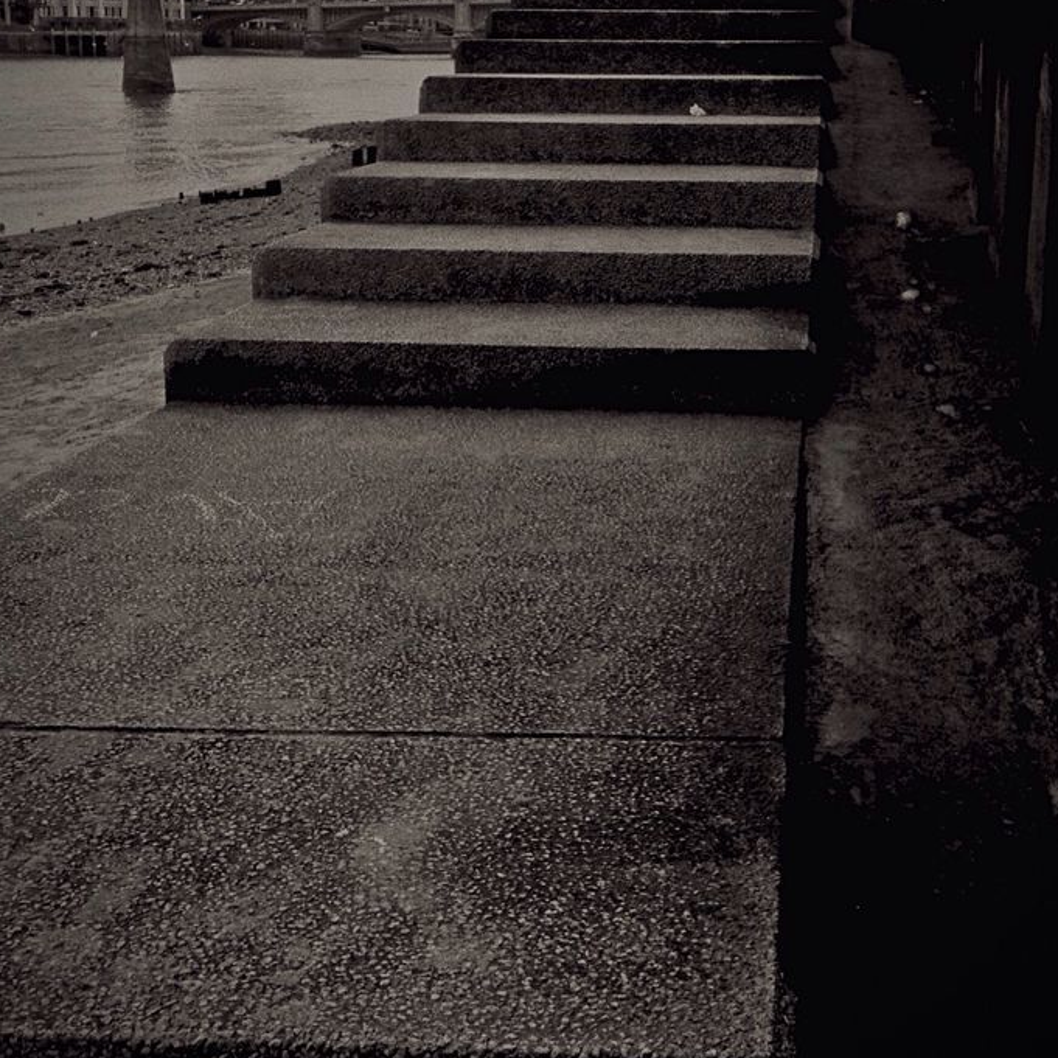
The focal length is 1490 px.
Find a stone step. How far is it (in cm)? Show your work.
Pixel: (499, 358)
Opposite edges: (165, 358), (808, 358)
Apparent size = 808 − 165 = 643 px
Actual size ≈ 178.0 cm
Depth = focal length × actual size ÷ apparent size = 1490 × 178.0 ÷ 643 = 412.5 cm
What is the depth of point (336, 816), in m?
2.384
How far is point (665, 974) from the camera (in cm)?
211.7
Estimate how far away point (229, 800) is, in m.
2.412
